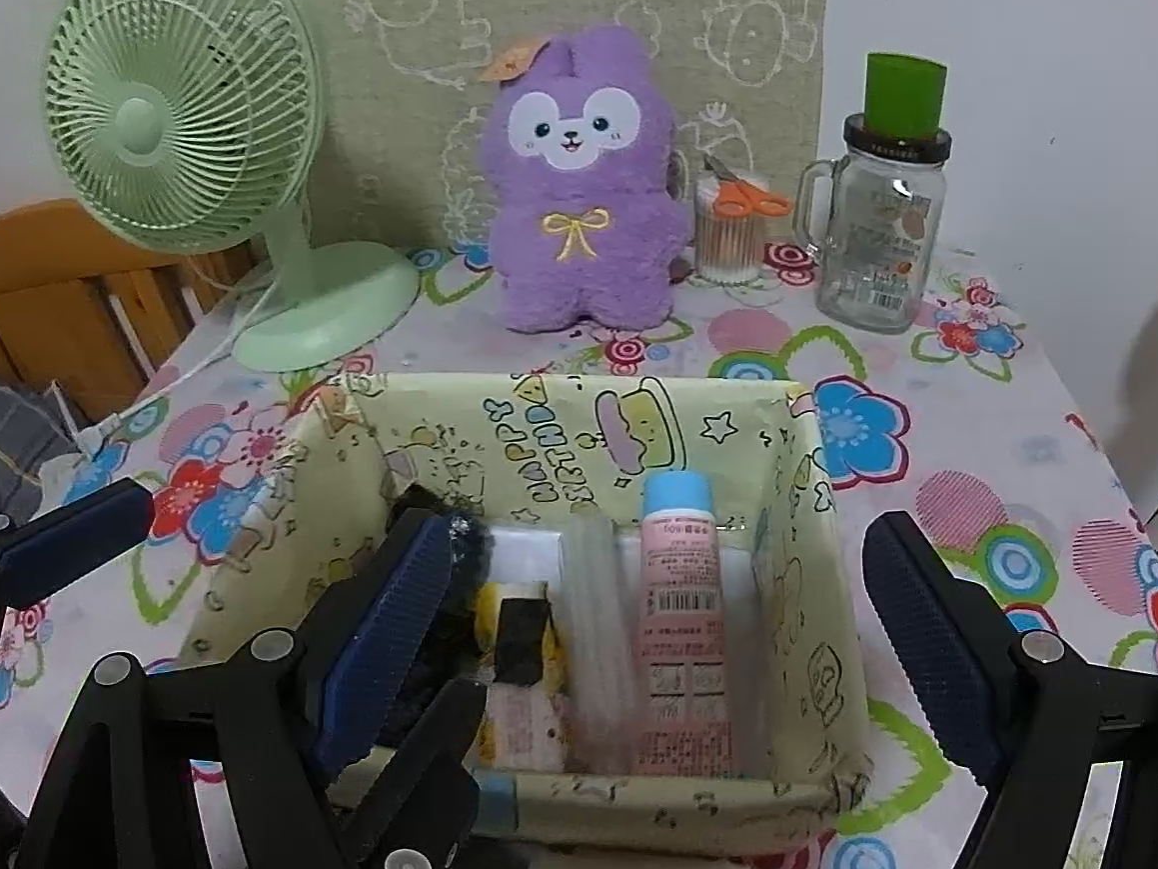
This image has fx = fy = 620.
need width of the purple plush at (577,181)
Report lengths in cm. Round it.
Looks like 12 cm.

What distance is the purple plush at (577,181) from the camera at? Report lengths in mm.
Looks like 387 mm.

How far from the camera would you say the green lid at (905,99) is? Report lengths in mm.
It's roughly 332 mm from the lens.

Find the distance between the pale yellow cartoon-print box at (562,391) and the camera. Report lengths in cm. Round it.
About 23 cm from the camera.

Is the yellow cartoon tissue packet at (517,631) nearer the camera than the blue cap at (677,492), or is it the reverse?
The nearer one is the yellow cartoon tissue packet.

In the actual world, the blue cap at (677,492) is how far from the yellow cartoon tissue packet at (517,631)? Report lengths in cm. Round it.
approx 8 cm

